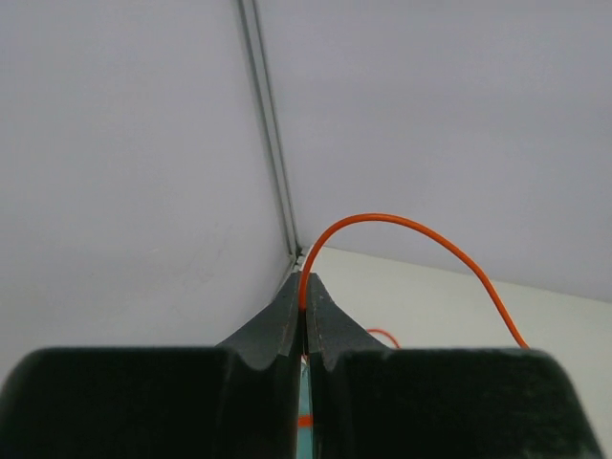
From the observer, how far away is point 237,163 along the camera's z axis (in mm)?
639

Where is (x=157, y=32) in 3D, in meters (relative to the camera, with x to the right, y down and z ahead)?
(-0.172, -0.231, 0.422)

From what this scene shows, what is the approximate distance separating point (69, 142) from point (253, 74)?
354 mm

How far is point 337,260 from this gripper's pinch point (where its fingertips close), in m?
0.733

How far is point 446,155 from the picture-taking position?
629 mm

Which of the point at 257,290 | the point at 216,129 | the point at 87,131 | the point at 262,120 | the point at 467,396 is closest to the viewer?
the point at 467,396

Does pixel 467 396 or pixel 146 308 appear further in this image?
pixel 146 308

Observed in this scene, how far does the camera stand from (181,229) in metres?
0.533

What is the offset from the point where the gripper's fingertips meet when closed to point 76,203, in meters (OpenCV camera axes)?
(-0.229, -0.049, 0.219)

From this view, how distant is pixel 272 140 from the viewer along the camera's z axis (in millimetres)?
709

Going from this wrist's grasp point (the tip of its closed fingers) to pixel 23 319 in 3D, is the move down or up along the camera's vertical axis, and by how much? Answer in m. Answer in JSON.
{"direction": "down", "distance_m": 0.060}

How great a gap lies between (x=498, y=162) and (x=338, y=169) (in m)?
0.281

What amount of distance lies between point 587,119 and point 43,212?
0.671m

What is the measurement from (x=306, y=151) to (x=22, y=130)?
483 millimetres

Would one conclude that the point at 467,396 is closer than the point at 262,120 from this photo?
Yes

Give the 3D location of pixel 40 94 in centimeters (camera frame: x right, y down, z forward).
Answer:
(-22.9, -12.1, 31.7)

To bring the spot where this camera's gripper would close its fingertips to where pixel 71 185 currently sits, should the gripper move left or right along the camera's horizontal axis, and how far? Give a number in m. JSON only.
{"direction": "left", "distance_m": 0.228}

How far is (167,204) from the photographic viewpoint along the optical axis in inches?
19.54

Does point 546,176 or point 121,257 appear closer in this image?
point 121,257

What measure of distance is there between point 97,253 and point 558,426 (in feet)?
1.481

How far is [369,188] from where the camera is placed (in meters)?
0.738

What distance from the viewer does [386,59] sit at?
0.553 meters

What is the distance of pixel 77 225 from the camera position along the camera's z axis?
37.6cm

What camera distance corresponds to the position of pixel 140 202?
45.0 centimetres

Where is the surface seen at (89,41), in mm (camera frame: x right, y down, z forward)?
(-206, -183, 349)

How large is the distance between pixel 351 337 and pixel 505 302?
0.787m

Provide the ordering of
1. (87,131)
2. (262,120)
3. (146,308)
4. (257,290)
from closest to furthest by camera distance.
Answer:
(87,131)
(146,308)
(262,120)
(257,290)
